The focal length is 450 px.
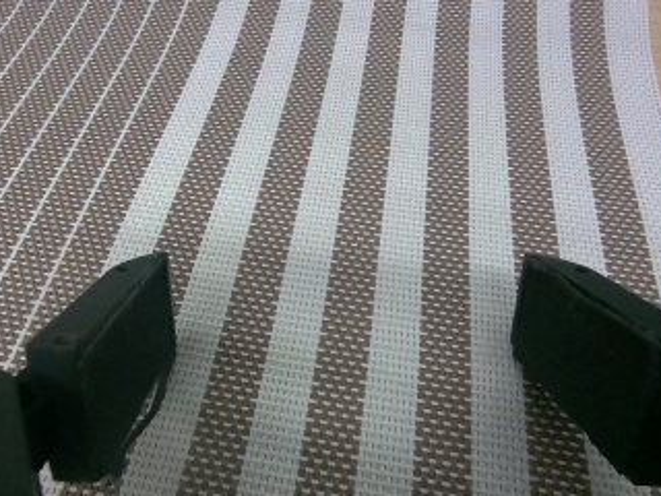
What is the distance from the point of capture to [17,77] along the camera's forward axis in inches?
5.65

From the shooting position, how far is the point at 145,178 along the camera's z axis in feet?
0.408

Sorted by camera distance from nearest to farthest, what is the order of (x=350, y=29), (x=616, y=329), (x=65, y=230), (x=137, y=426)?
(x=616, y=329) < (x=137, y=426) < (x=65, y=230) < (x=350, y=29)

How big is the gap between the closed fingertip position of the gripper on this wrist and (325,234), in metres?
0.012

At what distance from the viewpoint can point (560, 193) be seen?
0.419 feet

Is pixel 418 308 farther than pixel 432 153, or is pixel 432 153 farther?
pixel 432 153

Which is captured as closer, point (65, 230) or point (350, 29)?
point (65, 230)

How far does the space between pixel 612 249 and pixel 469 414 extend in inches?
2.35

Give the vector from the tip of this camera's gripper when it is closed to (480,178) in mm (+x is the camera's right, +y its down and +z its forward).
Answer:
(40, -26, 16)

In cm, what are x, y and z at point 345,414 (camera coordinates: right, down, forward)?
(0.3, 3.5, 9.5)

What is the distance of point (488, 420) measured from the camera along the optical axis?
0.096 meters

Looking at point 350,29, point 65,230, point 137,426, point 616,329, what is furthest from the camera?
point 350,29

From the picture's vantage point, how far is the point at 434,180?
0.420 ft

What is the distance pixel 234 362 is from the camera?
0.100 m

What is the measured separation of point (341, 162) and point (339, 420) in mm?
71

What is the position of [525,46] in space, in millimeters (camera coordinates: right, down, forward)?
(67, -70, 159)

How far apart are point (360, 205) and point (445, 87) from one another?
55 millimetres

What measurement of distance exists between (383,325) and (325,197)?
0.039 metres

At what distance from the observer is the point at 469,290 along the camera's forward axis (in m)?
0.111

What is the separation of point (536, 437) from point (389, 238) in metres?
0.055

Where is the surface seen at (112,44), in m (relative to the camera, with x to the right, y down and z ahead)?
(-0.077, -0.072, 0.153)

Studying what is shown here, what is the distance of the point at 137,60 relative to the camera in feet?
0.490

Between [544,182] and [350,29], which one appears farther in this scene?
[350,29]

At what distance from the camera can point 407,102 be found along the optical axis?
0.143 metres

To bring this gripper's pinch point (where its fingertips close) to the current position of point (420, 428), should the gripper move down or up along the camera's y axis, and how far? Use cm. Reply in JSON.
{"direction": "down", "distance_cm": 3.1}

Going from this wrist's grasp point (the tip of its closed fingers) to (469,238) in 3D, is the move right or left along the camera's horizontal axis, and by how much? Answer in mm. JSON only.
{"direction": "right", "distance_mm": 34}
